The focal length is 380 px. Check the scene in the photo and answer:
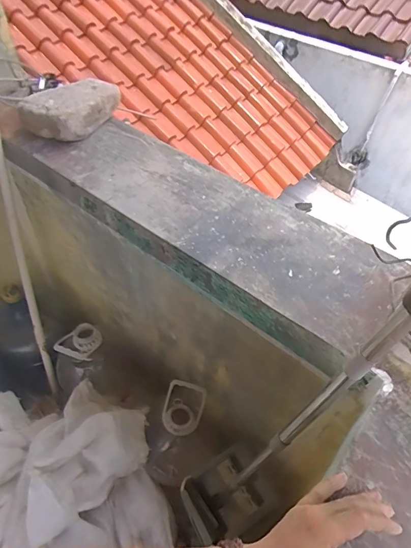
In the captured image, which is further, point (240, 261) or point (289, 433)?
point (240, 261)

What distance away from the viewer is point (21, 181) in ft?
3.412

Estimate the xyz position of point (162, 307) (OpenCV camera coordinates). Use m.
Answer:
(-0.103, 0.080, 0.907)

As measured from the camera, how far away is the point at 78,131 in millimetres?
807

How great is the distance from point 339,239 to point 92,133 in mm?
579

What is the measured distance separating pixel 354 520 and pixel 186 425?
24.03 inches

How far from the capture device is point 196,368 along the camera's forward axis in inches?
39.68

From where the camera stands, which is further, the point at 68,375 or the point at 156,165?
the point at 68,375

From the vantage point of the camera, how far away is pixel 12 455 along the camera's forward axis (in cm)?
96.9

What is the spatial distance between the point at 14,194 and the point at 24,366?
537 millimetres

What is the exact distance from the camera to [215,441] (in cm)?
105.5

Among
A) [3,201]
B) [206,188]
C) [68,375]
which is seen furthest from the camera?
[68,375]

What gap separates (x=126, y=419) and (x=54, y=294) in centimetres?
57.7

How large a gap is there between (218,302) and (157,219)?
185 millimetres

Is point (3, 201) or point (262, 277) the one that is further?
point (3, 201)

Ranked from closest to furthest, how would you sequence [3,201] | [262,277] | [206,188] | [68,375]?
[262,277] → [206,188] → [3,201] → [68,375]

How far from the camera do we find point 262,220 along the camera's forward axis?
682 millimetres

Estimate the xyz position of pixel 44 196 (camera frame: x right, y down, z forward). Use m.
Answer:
(-0.422, -0.202, 0.989)

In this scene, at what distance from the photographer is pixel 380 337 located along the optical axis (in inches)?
14.84

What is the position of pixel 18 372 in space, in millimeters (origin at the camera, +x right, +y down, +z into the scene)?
(-598, 314, 1204)

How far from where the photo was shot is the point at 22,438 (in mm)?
1031

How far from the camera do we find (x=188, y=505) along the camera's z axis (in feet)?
3.043

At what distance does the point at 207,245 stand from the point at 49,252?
0.751 metres
